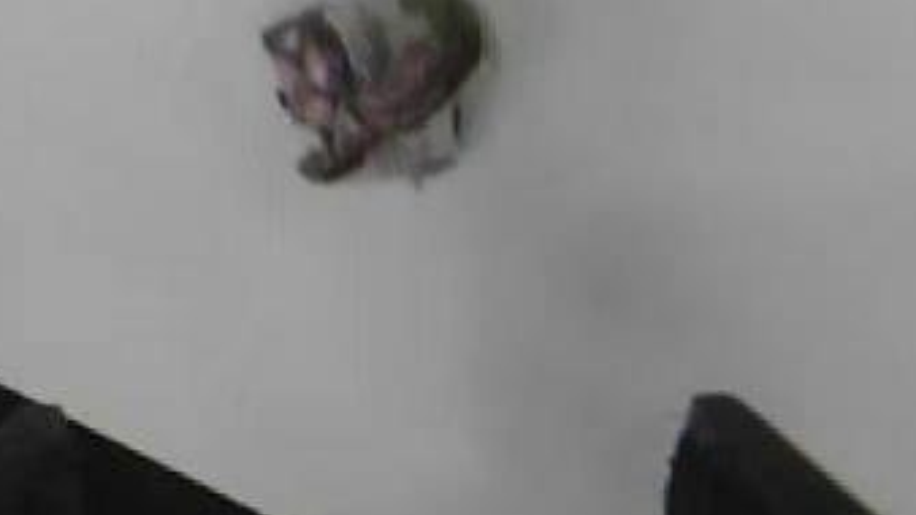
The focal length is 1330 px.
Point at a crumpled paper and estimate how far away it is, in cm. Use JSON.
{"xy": [378, 79], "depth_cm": 25.7}
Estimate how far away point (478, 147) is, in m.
0.28
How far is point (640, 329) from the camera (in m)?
0.29
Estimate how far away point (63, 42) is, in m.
0.29
